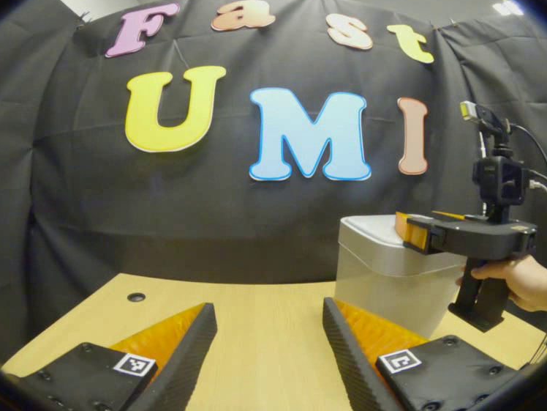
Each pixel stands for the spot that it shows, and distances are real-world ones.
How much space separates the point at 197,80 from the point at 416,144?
0.858 metres

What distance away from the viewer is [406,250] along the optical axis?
270mm

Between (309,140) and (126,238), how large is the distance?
708 mm

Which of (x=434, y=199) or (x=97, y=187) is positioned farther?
(x=434, y=199)

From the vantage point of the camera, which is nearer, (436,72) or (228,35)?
(228,35)

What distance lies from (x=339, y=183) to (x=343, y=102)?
32.7 centimetres

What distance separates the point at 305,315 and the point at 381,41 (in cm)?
126.2

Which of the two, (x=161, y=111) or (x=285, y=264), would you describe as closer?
(x=161, y=111)

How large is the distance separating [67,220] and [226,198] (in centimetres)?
61.9

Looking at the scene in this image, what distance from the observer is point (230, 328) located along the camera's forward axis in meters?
0.486

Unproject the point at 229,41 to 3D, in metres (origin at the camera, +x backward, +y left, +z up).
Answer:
(-0.637, 0.152, 0.670)

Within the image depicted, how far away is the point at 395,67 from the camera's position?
2.468 ft

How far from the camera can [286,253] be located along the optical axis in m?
0.772

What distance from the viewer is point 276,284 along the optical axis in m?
0.785

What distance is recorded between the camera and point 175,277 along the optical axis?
712 millimetres

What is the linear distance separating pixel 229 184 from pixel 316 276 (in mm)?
474

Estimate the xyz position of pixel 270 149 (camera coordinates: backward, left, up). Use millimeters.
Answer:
(-706, 7, 196)

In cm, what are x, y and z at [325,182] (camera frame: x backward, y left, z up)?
(-75.2, -17.0, 8.7)

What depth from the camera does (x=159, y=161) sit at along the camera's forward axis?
0.653 metres

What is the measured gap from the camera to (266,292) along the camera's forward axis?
69.6 cm

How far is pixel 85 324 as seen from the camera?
0.372 metres
